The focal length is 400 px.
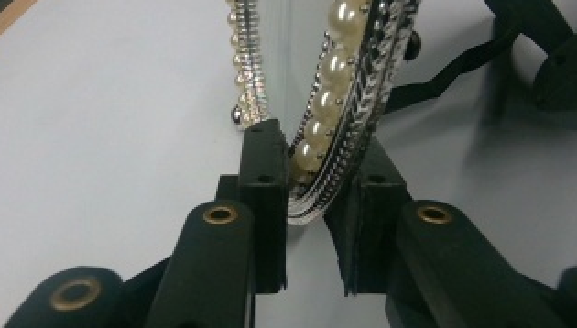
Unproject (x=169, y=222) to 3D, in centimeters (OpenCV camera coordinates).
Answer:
(-5.0, 2.4, 16.4)

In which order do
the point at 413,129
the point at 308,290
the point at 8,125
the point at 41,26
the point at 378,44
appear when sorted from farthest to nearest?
the point at 41,26 → the point at 8,125 → the point at 413,129 → the point at 308,290 → the point at 378,44

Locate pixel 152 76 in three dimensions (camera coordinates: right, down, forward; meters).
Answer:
(-0.077, -0.050, 0.225)

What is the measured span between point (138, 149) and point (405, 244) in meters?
0.155

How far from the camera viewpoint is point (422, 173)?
0.477ft

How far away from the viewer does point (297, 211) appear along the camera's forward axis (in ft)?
0.332

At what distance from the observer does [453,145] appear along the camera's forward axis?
148 mm

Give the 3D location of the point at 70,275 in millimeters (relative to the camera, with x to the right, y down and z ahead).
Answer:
(-35, 18, 63)

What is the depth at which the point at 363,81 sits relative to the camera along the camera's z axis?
70 mm

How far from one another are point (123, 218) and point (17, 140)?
111 millimetres

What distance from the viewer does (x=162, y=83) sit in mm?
220

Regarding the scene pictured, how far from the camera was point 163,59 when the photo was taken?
0.760 ft

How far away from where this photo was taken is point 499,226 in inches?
5.02

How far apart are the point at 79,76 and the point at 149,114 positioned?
7.8 cm

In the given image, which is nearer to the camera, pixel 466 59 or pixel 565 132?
pixel 565 132

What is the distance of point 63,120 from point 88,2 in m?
0.129

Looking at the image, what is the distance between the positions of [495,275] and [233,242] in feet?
0.138

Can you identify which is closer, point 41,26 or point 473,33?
point 473,33

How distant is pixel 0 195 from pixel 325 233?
177mm

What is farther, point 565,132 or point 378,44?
point 565,132

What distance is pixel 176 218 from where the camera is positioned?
164mm

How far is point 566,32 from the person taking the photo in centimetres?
11.7

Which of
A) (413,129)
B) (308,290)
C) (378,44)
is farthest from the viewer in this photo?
(413,129)
